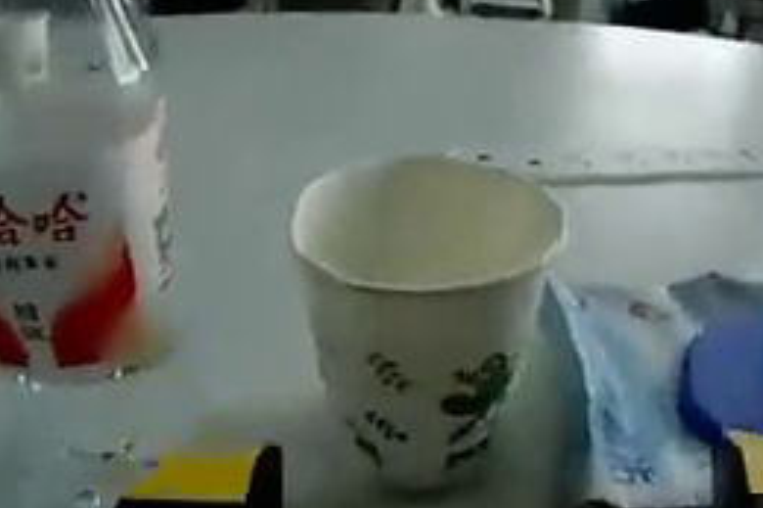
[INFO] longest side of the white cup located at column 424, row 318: 3.4 in
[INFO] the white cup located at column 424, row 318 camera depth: 5.0 in
